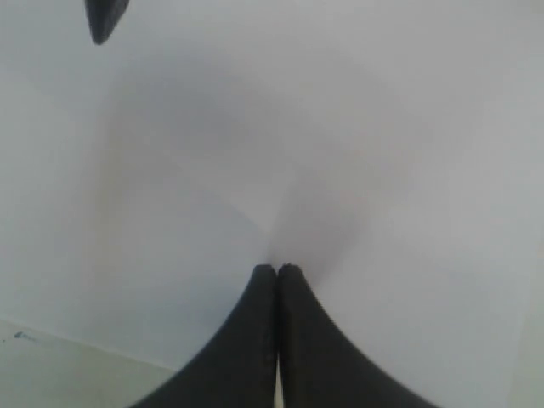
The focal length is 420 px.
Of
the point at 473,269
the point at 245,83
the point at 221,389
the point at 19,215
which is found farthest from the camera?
the point at 473,269

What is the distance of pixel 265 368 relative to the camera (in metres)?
0.070

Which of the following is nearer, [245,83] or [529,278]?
[245,83]

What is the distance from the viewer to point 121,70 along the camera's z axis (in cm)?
12.0

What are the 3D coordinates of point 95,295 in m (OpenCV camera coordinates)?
(-0.046, 0.029, 0.111)

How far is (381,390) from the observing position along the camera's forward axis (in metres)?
0.063

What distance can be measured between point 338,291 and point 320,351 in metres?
0.062

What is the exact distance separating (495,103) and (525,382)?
0.349 feet

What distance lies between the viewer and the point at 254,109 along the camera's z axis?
133 millimetres

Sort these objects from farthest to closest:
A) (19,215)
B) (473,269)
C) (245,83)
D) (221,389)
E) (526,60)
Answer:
(526,60)
(473,269)
(245,83)
(19,215)
(221,389)

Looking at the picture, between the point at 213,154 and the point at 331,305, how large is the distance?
0.061m

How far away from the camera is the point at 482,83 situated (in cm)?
16.6

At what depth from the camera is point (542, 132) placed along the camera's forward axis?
17.5 cm

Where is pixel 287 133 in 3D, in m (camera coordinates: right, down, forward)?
(0.006, -0.017, 0.136)

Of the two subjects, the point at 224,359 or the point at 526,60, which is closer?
the point at 224,359

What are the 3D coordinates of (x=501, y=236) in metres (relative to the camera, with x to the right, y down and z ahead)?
(0.088, 0.020, 0.161)

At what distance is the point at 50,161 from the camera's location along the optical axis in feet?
0.365

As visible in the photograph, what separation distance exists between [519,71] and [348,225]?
4.07 inches

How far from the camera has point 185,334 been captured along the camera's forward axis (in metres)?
0.118

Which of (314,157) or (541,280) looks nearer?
(314,157)

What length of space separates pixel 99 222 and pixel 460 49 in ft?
0.474

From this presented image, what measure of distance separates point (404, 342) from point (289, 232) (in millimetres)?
55

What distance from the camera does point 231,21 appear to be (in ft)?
0.437
